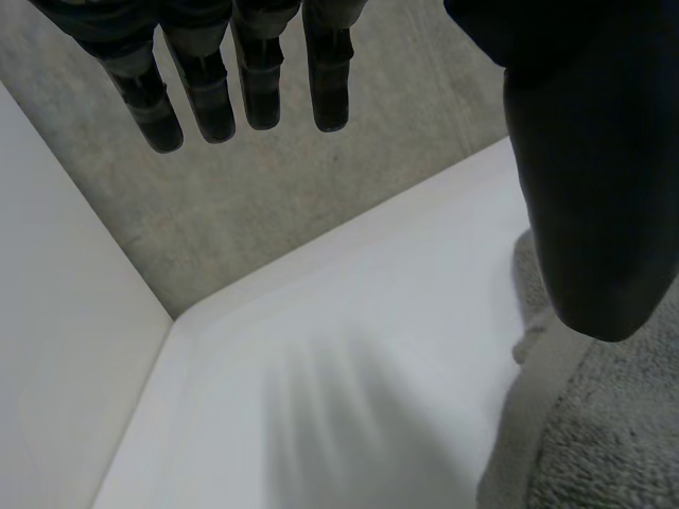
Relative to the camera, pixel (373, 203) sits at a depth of 0.696m.
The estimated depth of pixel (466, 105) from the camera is 0.679m.
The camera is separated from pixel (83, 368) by 0.409m.
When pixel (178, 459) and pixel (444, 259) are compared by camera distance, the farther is pixel (444, 259).
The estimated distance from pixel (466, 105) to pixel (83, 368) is 0.644m.
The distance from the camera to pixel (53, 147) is 0.589m.
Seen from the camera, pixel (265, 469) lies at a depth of 0.279m.
